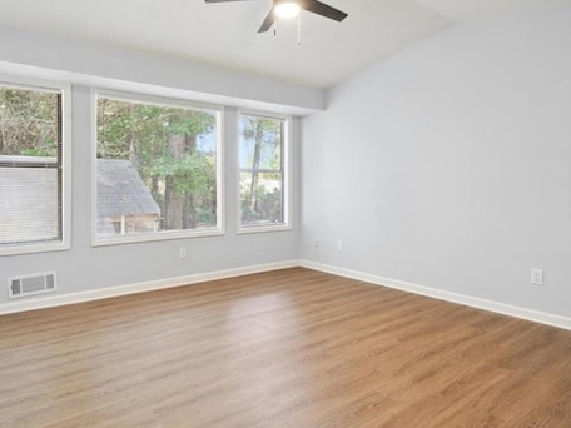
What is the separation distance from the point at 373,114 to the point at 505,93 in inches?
58.6

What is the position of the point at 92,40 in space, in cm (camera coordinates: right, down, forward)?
(-184, -165, 361)

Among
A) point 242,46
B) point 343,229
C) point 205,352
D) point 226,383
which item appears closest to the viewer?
point 226,383

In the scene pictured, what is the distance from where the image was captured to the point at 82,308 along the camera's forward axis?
3.79m

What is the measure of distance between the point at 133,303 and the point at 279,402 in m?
2.34

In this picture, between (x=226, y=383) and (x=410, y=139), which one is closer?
(x=226, y=383)

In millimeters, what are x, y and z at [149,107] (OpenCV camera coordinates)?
(-1610, -1264, 4560)

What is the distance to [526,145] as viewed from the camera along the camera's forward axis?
12.5ft

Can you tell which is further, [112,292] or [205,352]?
[112,292]

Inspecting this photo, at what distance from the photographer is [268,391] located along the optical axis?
2.35 metres

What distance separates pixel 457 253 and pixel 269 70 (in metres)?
2.97

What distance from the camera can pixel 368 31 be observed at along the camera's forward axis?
13.8 feet

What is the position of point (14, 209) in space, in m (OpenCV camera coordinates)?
(-2.62, -0.04, 3.64)

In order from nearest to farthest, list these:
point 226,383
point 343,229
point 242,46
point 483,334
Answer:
point 226,383
point 483,334
point 242,46
point 343,229

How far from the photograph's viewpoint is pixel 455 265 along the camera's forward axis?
14.2 ft

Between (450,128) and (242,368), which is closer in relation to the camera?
(242,368)

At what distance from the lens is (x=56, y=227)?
3.90m

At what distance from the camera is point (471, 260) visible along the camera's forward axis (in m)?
4.21

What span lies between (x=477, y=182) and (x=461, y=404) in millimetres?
2488

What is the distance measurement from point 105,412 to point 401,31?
14.1ft

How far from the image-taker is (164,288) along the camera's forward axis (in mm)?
4573

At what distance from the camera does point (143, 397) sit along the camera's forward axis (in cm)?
223

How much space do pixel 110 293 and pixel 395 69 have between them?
4127 millimetres
